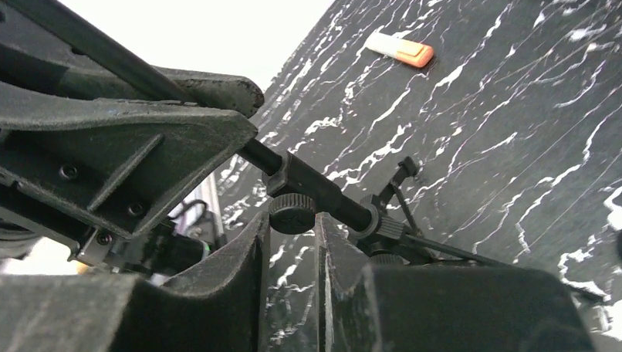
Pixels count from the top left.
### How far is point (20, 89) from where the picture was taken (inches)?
4.7

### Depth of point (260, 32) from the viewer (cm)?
62.7

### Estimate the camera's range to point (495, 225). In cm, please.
23.0

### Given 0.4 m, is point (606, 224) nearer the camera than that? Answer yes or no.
Yes.

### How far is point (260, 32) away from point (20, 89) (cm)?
56.0

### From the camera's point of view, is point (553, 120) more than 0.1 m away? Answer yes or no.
Yes.

